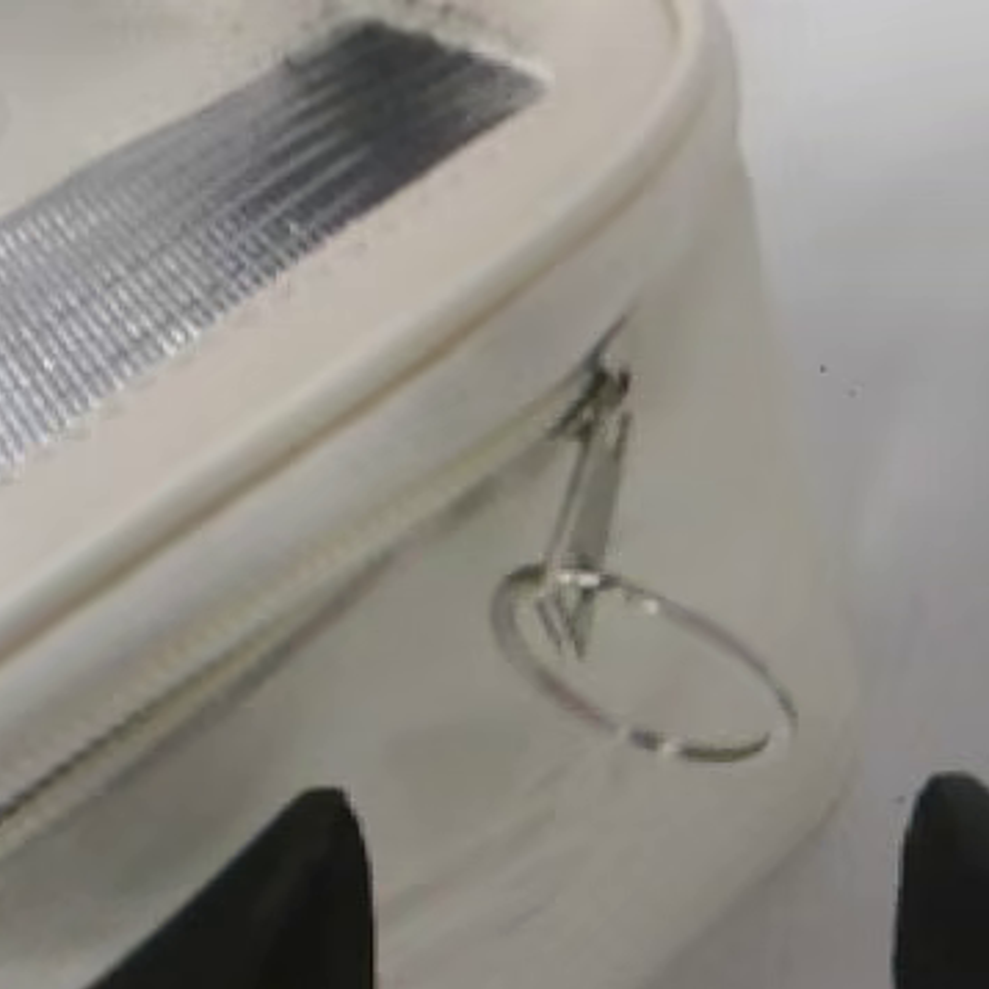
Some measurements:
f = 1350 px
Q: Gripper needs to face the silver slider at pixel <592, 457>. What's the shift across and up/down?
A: Just 0.1 inches to the left and 1.2 inches up.
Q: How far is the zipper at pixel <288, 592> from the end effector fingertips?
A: It measures 1.6 inches.
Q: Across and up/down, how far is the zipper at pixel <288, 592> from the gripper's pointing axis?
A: In the gripper's own frame, pointing the fingers straight at the zipper at pixel <288, 592> calls for a shift of 1.1 inches to the left and 1.1 inches up.
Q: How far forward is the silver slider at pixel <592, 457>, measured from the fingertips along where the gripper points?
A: The silver slider at pixel <592, 457>: 1.3 inches.
